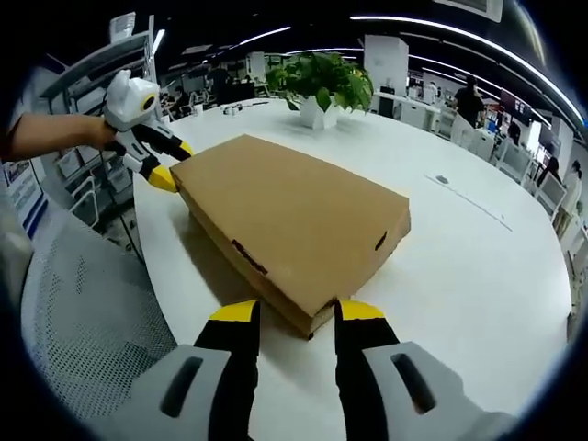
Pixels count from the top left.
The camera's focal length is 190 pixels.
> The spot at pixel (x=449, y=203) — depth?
12.5 inches
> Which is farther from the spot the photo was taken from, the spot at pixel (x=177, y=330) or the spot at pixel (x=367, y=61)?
The spot at pixel (x=367, y=61)
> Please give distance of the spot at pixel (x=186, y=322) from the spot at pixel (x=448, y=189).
22.0 inches
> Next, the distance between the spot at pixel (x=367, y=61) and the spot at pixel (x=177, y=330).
240.0 inches
